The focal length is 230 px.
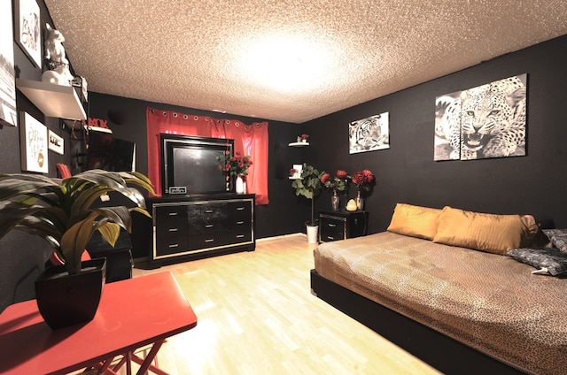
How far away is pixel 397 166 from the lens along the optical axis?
11.1ft

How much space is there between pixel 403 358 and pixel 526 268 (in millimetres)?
1198

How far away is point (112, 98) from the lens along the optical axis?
338 cm

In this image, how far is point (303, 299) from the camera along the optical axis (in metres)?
2.36

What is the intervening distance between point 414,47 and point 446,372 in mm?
2641

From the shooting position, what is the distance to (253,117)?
463 cm

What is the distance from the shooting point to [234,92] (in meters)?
3.31

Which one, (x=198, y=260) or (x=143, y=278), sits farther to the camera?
(x=198, y=260)

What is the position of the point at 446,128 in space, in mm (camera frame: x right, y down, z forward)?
(2009, -724, 2812)

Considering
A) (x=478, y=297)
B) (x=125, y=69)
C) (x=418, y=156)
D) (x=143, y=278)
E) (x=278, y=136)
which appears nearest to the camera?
(x=143, y=278)

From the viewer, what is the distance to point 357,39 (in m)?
2.07

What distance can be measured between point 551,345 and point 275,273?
2404 millimetres

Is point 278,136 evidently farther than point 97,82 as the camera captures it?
Yes

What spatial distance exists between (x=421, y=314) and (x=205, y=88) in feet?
11.2

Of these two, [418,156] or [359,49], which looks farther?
[418,156]

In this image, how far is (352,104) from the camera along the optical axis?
3.99 meters

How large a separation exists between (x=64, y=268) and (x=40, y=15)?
1655 millimetres

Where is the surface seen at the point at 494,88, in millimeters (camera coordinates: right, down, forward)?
(2242, -1057, 2428)

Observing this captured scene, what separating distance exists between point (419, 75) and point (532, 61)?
3.16ft

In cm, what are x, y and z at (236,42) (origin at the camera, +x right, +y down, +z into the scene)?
(-43, -134, 211)

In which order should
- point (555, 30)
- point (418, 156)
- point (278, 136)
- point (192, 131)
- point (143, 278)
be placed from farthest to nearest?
point (278, 136), point (192, 131), point (418, 156), point (555, 30), point (143, 278)

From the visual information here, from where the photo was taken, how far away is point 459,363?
4.48 feet

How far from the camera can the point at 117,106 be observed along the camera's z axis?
342 cm
